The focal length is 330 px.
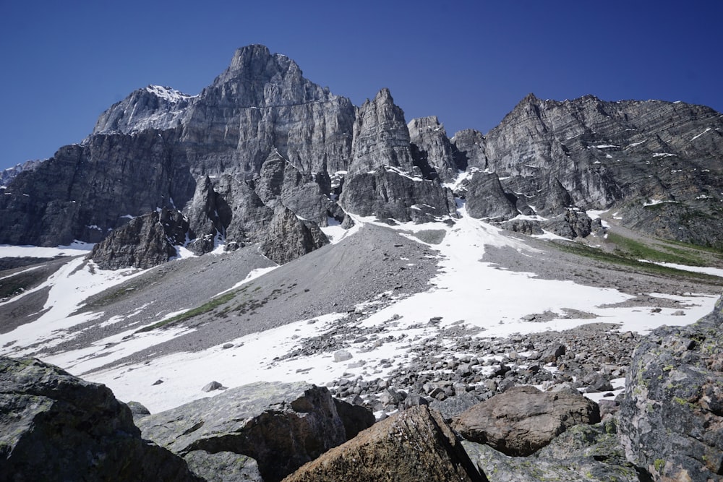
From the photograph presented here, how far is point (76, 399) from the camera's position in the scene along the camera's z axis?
14.3 ft

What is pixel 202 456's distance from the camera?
5.90 metres

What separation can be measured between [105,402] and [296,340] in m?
27.3

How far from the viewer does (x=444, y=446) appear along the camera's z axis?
158 inches

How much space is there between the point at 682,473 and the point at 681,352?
1.81 metres

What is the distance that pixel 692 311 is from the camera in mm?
22859

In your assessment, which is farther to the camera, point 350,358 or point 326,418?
point 350,358

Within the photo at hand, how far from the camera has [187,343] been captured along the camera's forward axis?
145 ft

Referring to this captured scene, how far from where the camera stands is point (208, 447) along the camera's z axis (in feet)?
20.4

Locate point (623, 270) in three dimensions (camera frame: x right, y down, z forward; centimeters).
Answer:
(5023, 568, 6347)

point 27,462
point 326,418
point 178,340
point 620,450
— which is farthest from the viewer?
point 178,340

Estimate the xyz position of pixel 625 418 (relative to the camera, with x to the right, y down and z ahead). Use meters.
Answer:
(4.20, 2.82, 5.27)

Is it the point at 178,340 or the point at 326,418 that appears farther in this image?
the point at 178,340

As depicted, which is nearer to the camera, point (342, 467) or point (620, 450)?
point (342, 467)

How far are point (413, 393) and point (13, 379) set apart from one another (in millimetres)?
10543

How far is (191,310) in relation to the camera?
244ft

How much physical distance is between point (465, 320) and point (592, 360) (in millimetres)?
13401

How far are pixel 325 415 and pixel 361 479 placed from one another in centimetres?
362

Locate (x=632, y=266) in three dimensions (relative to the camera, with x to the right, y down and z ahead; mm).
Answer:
(65006, 6075, 79500)

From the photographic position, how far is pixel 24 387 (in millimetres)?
4207

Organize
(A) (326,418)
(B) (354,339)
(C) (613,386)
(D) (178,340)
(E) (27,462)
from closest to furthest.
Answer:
(E) (27,462)
(A) (326,418)
(C) (613,386)
(B) (354,339)
(D) (178,340)

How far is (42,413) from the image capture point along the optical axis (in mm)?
3955

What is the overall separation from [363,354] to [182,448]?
1539 cm
